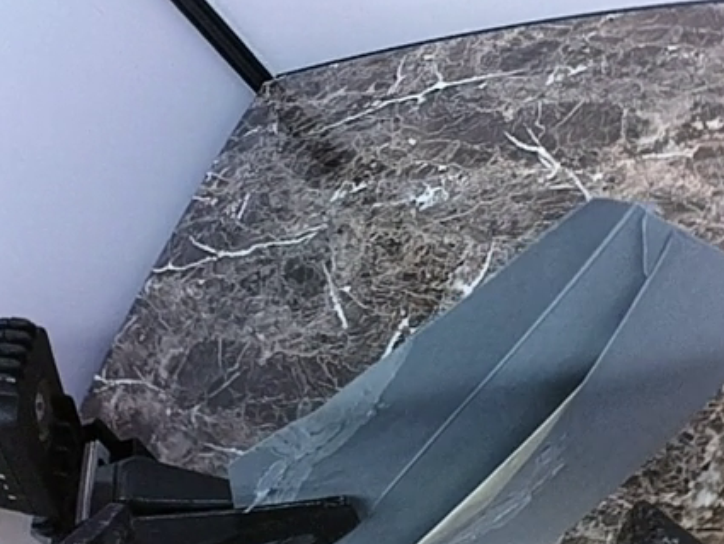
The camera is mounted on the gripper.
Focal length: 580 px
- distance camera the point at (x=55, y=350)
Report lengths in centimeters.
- 68.4 cm
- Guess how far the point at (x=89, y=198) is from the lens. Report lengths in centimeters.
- 72.0 cm
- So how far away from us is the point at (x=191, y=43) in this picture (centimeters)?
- 83.0 cm
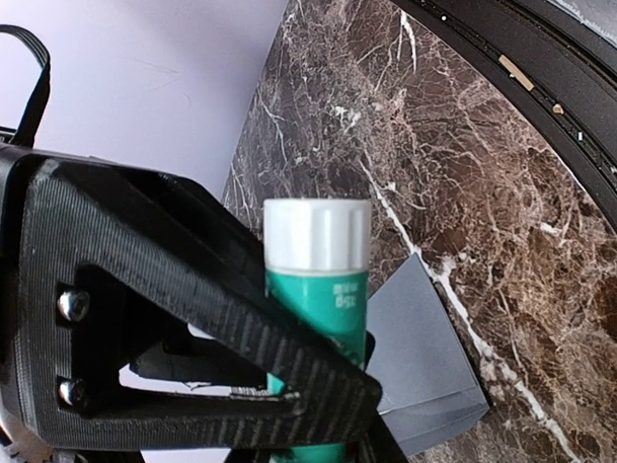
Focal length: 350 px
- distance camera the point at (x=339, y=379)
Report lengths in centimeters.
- 6.3 cm
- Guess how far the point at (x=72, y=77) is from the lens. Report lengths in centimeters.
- 47.1 cm
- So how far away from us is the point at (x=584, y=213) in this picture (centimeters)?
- 12.0 cm
